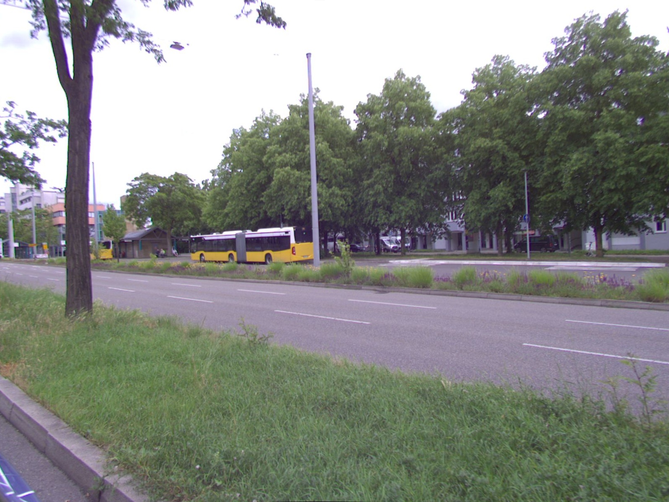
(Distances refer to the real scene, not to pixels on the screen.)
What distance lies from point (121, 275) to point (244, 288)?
1978cm

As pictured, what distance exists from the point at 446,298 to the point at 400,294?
6.01 feet

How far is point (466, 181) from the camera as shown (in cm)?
3192

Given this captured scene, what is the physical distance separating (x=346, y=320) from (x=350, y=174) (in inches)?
1080

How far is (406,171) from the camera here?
34546 millimetres

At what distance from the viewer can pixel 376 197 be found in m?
35.2

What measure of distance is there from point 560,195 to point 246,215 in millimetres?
28604

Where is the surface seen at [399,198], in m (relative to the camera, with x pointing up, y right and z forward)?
(4.67, 5.92, 37.98)

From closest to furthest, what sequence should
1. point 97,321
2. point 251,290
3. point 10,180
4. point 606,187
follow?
point 97,321 < point 251,290 < point 10,180 < point 606,187

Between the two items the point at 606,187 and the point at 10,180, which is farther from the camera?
the point at 606,187

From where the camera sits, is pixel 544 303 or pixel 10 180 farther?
pixel 10 180

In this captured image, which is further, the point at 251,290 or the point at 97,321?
the point at 251,290

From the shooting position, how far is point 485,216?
3079 cm

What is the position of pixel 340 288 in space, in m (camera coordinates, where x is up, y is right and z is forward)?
(-1.51, 0.26, 17.56)

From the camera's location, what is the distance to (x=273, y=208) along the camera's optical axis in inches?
1481

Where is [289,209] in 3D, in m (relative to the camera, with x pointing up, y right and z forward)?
(3.46, -3.84, 35.60)

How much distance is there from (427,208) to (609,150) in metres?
17.6

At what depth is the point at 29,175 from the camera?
23776 millimetres

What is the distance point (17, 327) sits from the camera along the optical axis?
665 cm

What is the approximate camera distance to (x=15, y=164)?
23.1 m

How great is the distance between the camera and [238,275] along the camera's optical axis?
24.1m

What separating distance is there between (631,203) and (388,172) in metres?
16.6

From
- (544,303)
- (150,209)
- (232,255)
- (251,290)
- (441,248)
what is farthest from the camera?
(441,248)
